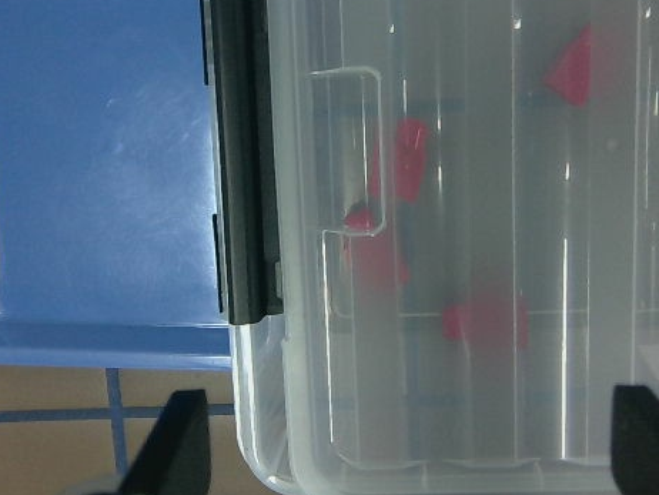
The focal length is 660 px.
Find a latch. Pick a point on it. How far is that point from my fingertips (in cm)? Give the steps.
Where the fingertips would meet: at (406, 401), depth ~ 16.0 cm
Latch: at (244, 147), depth ~ 32.4 cm
Forward = object depth - fingertip depth = 32.4 - 16.0 = 16.4 cm
Right of the fingertips ~ -6.6 cm
Down from the fingertips ~ -6.5 cm
Total distance = sqrt(forward**2 + right**2 + down**2) = sqrt(16.4**2 + (-6.6)**2 + (-6.5)**2) = 18.8 cm
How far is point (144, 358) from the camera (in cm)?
50.6
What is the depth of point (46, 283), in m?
0.522
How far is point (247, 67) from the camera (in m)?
0.320
